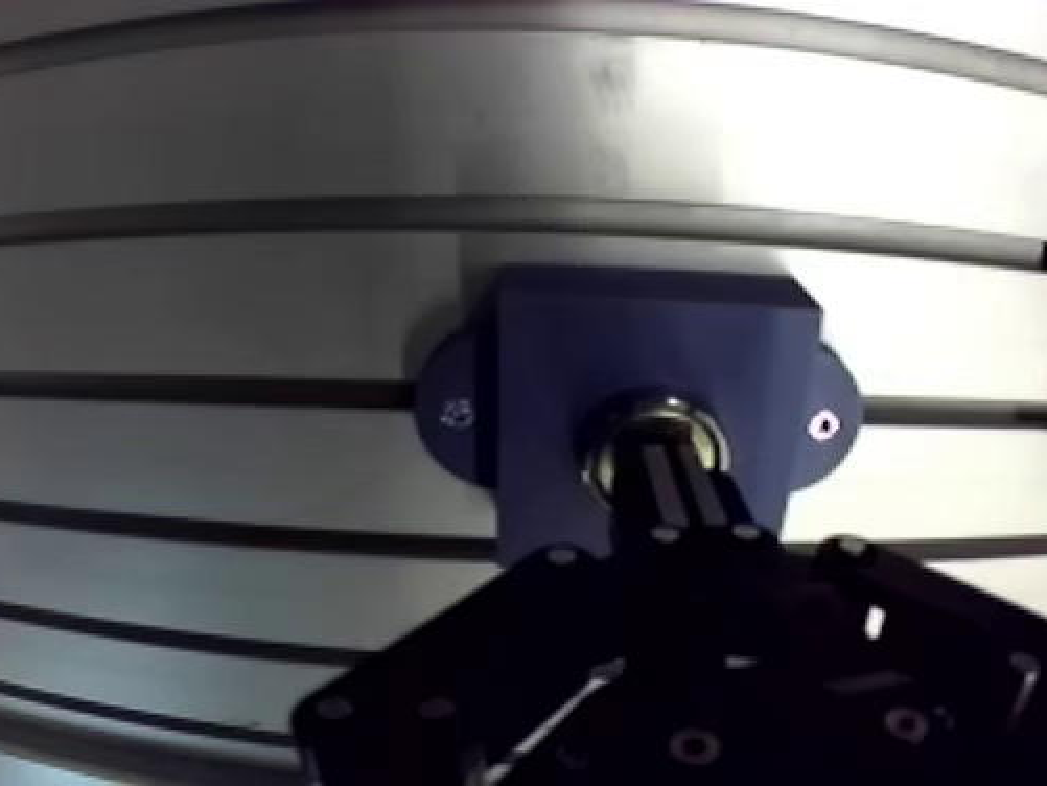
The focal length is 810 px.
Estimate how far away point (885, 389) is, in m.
0.209
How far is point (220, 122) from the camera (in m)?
0.181
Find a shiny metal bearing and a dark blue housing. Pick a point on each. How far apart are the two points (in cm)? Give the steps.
Shiny metal bearing: pixel (701, 433), depth ~ 18.0 cm
Dark blue housing: pixel (544, 366), depth ~ 18.3 cm
Difference in the image plane ~ 3.9 cm
Depth difference = 18.3 - 18.0 = 0.3 cm
Total distance = sqrt(difference in the image plane**2 + depth difference**2) = sqrt(3.9**2 + 0.3**2) = 3.9 cm
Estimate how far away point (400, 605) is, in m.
0.247
